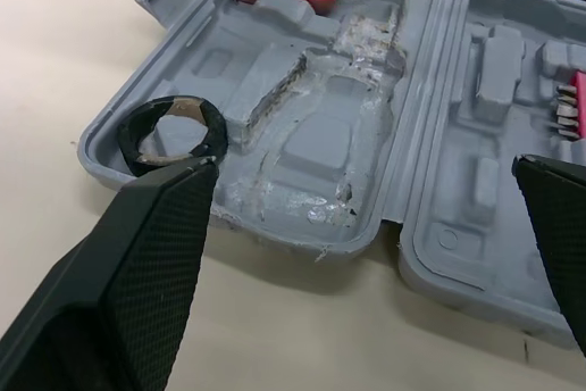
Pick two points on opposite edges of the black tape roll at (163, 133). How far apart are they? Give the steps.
Physical size ≈ 4.2 cm
Edge pixels: (119, 142), (224, 122)
Size in the image = √((224 − 119)² + (142 − 122)²) = 107 px
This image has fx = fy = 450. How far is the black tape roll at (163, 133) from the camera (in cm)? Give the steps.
Depth = focal length × physical size / size in the image = 450 × 4.2 / 107 = 17.7 cm
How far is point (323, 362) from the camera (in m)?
0.147
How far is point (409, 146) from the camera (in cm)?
18.8
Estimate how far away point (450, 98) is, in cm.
20.5
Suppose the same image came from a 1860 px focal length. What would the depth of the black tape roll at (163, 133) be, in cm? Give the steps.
Depth = focal length × physical size / size in the image = 1860 × 4.2 / 107 = 73.0 cm
